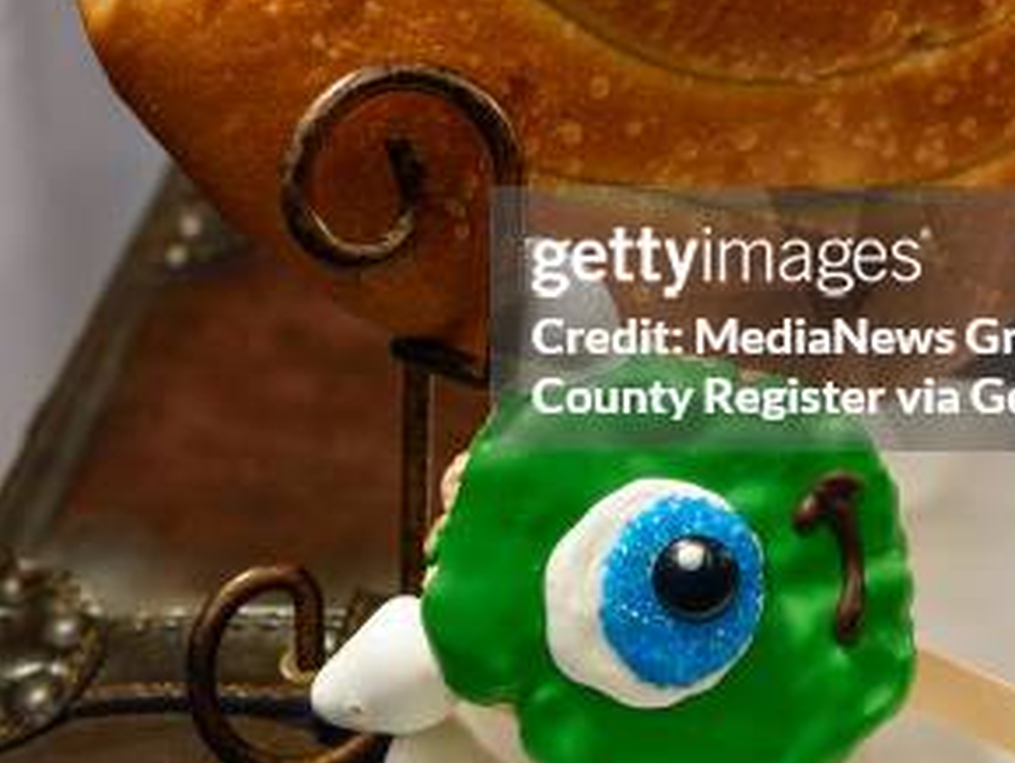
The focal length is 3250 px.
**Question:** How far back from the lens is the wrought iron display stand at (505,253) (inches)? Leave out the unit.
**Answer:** 23.1

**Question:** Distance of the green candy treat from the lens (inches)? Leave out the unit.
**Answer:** 22.2

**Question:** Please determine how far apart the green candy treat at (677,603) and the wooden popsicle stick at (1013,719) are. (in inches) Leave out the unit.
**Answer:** 3.1

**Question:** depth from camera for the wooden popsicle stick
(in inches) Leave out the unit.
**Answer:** 23.8

